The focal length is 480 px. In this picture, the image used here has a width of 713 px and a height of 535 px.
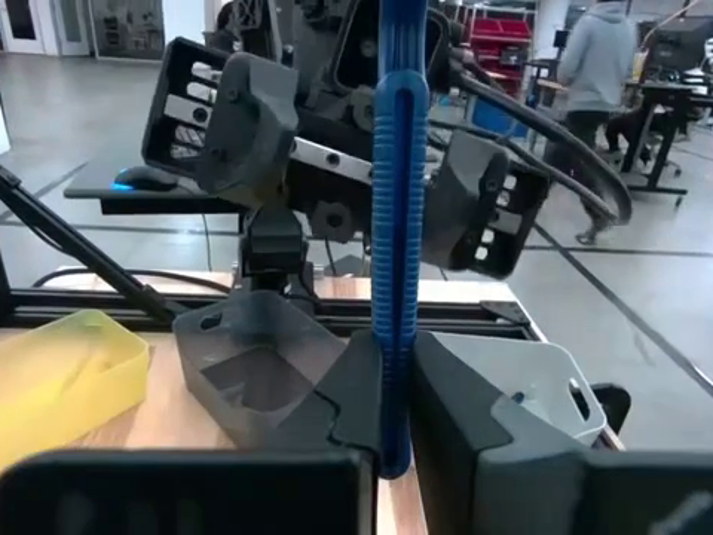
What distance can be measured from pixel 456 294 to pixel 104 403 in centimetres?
53.2

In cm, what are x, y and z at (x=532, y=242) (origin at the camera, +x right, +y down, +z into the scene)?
(120.4, -16.7, 332.4)

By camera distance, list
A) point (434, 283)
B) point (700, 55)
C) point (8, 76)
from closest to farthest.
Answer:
point (434, 283), point (700, 55), point (8, 76)

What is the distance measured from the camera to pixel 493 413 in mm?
68

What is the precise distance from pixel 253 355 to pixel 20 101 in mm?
5988

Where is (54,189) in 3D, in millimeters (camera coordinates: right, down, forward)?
(-2049, -528, 3216)

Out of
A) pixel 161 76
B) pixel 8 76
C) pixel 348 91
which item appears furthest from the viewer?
pixel 8 76

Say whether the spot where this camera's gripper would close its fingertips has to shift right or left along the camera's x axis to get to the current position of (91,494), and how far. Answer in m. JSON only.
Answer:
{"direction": "left", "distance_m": 0.028}

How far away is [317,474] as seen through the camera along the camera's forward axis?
0.035 metres

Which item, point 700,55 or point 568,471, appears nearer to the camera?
point 568,471

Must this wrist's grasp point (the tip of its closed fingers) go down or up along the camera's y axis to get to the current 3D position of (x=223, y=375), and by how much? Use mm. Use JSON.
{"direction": "down", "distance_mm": 112}

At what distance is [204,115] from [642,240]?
394.8cm

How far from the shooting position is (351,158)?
0.218 metres

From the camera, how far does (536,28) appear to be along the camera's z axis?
500.5cm

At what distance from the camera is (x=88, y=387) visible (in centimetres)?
46.9

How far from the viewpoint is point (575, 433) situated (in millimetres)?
500

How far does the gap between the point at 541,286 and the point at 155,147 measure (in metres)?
2.822

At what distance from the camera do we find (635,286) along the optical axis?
2.874 meters

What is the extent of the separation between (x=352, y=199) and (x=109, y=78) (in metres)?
6.259

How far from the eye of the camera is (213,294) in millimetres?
715

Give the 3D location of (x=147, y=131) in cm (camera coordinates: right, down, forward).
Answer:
(-9.2, -6.0, 21.1)

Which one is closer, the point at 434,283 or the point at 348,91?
the point at 348,91

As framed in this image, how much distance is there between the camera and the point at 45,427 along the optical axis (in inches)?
17.60

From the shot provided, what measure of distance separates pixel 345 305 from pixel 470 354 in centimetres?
22.1

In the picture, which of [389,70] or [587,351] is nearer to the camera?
[389,70]

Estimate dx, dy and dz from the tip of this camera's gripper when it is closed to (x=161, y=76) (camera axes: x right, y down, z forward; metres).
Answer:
(-0.092, -0.101, 0.096)

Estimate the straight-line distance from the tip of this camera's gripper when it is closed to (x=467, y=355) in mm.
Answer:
489
